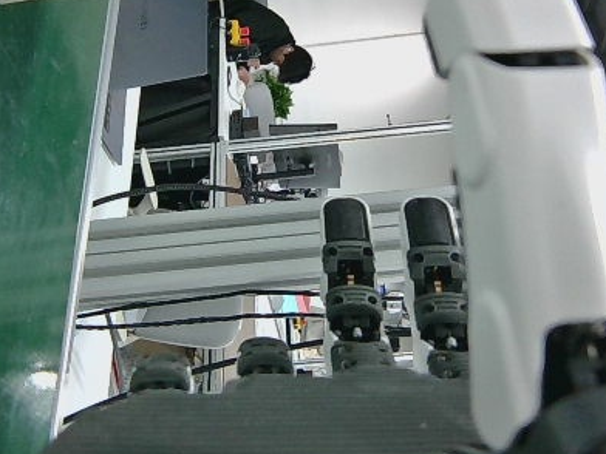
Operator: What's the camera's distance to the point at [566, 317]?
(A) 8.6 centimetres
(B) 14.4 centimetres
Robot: A
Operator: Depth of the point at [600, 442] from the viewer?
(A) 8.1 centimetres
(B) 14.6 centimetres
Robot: A
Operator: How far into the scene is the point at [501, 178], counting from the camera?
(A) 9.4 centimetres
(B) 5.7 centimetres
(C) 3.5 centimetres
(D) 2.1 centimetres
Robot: A
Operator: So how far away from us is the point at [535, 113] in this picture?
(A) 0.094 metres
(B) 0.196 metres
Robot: A
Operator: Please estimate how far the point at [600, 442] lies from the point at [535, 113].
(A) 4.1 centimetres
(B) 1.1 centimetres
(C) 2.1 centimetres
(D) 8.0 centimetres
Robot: A
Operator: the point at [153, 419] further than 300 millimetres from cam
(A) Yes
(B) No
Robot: B
